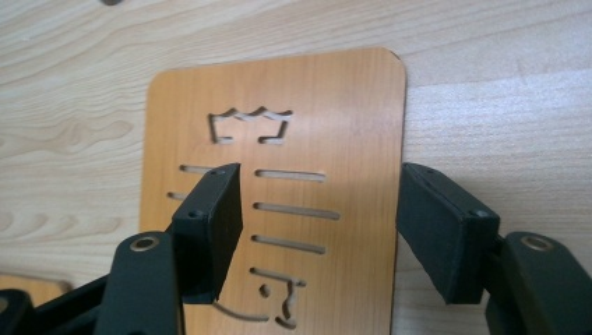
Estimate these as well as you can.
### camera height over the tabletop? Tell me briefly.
It's 0.121 m up.

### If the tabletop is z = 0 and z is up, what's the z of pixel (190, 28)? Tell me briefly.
Its height is 0.000 m.

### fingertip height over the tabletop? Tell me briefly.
I'd estimate 0.016 m.

